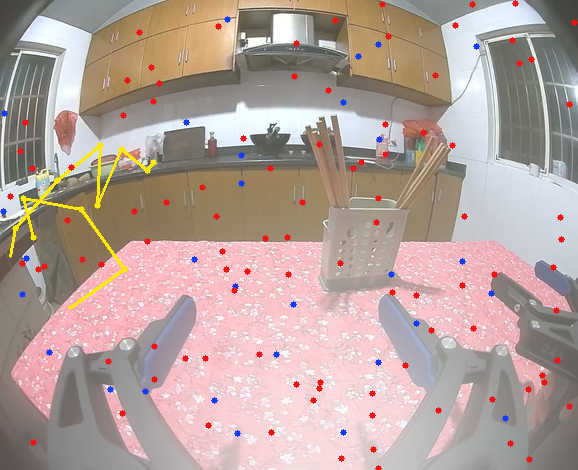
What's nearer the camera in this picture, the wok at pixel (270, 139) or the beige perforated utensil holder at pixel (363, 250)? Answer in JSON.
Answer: {"estimate": "beige perforated utensil holder"}
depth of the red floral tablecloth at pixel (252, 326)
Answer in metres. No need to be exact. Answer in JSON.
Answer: {"estimate_m": 0.29}
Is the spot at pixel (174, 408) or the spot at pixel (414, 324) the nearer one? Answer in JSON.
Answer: {"estimate": "spot at pixel (414, 324)"}
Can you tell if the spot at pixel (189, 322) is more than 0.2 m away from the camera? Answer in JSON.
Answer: {"estimate": false}
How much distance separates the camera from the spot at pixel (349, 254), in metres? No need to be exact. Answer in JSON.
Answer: {"estimate_m": 0.34}
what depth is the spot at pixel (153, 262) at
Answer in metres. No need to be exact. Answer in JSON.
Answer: {"estimate_m": 0.43}
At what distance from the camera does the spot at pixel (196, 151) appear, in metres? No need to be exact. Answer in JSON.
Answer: {"estimate_m": 1.77}
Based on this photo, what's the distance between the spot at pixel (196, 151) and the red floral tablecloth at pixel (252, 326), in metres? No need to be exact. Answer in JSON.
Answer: {"estimate_m": 1.89}
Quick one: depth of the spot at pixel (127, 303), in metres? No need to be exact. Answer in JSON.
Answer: {"estimate_m": 0.29}
